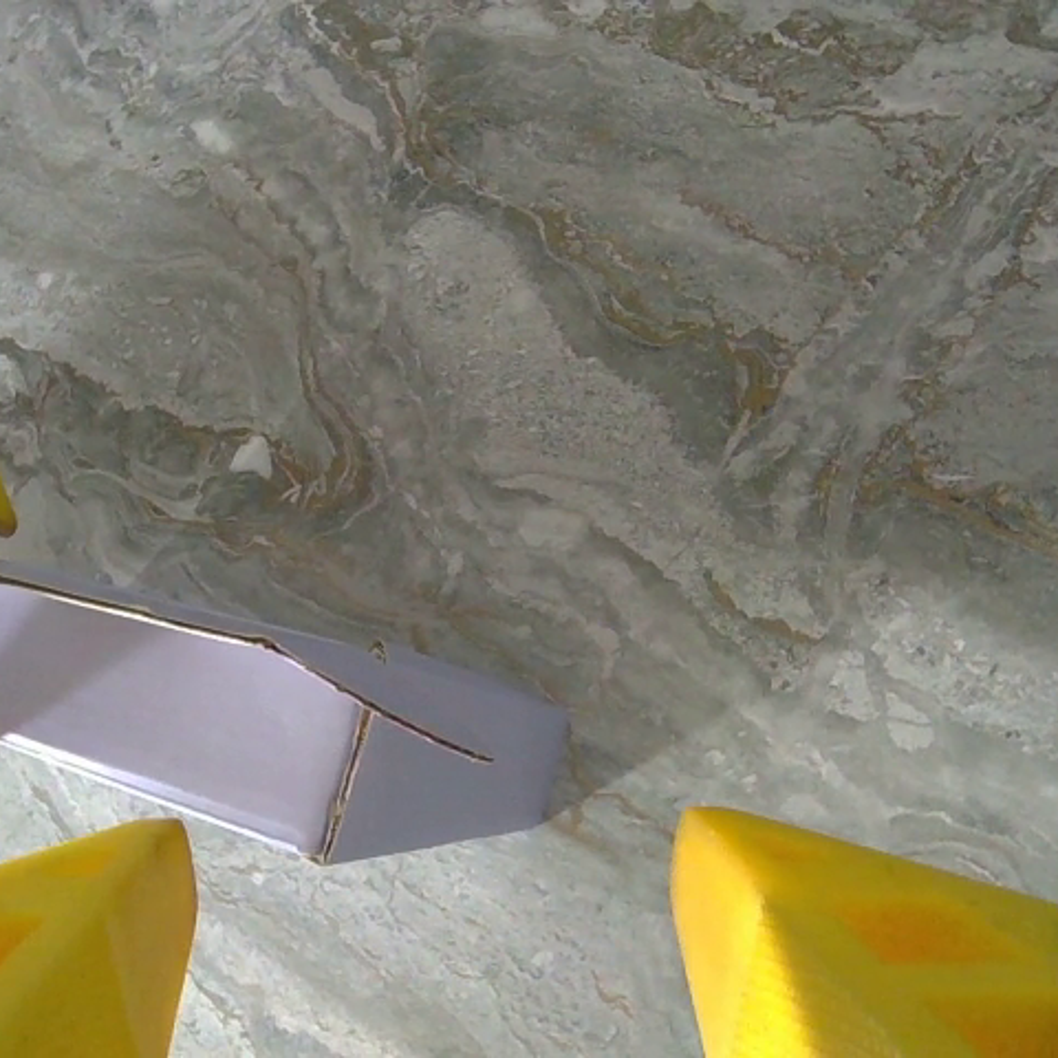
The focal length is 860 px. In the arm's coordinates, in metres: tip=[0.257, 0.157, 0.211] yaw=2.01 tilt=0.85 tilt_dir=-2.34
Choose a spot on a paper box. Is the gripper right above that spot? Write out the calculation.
Paper box: at (336, 750)
Spot straight below the gripper: (675, 834)
Offset right in the picture: about -0.042 m
Offset up in the picture: about 0.017 m
Picture right, in the arm's axes = (cos(yaw), sin(yaw)) = (cos(2.01), sin(2.01)) = (-0.425, 0.905)
Picture up, in the arm's axes = (-sin(yaw), cos(yaw)) = (-0.905, -0.425)
Move = offset right * picture right + offset up * picture up = -0.042 * (-0.425, 0.905) + 0.017 * (-0.905, -0.425) = (0.002, -0.045) m
Goal = tip + move = (0.257, 0.157) + (0.002, -0.045) = (0.259, 0.112) m
Distance to move = sqrt(0.002^2 + (-0.045)^2) = 0.045 m
Lined up (within 0.02 m)? 0.045 >= 0.02, so no
